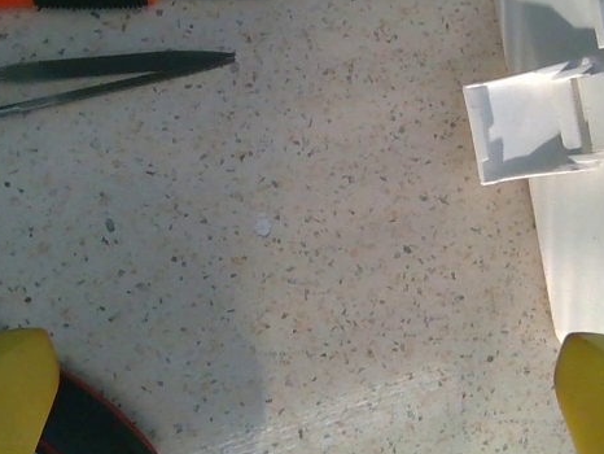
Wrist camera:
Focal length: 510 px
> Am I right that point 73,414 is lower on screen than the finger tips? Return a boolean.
True.
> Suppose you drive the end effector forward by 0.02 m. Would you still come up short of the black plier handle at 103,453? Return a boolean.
true
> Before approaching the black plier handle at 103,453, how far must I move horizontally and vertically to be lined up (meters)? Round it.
0.07 m to the left and 0.10 m down to line up with the black plier handle at 103,453.
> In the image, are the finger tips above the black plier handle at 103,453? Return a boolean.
True.
